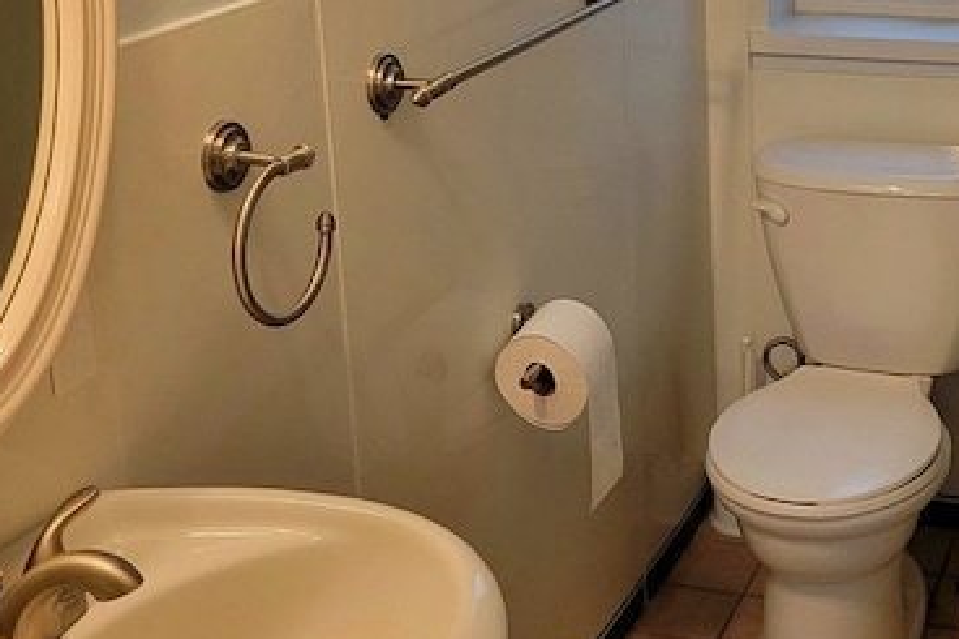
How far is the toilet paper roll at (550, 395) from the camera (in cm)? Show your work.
Edges: (506, 339), (622, 479)
Physical span: about 24.0 cm
Span in the image = sqrt((622 - 506)^2 + (479 - 339)^2) = 182 px
Focal length: about 1660 px
Depth = focal length * physical span / span in the image = 1660 * 24.0 / 182 = 218.9 cm
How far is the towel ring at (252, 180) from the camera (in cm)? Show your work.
Edges: (232, 121), (292, 327)
Physical span: about 21.2 cm
Span in the image = sqrt((292 - 232)^2 + (327 - 121)^2) = 215 px
Depth = focal length * physical span / span in the image = 1660 * 21.2 / 215 = 163.7 cm
